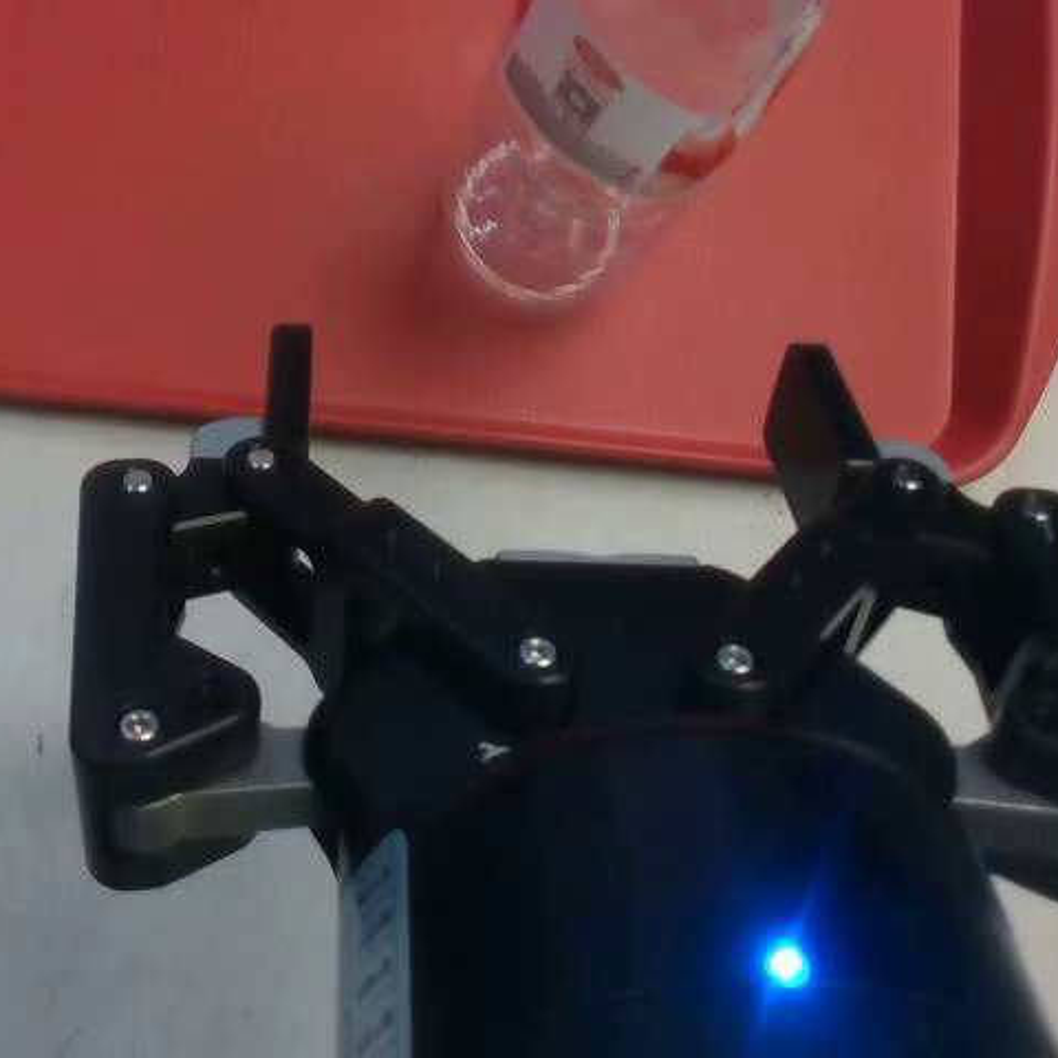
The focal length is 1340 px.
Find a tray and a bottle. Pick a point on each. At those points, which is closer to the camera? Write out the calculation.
Tray: pixel (78, 203), depth ~ 39.6 cm
Bottle: pixel (616, 100), depth ~ 27.0 cm
Comparison: 27.0 < 39.6
Answer: bottle
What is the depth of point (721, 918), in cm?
10.4
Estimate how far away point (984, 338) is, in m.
0.41
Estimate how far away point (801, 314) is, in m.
0.42
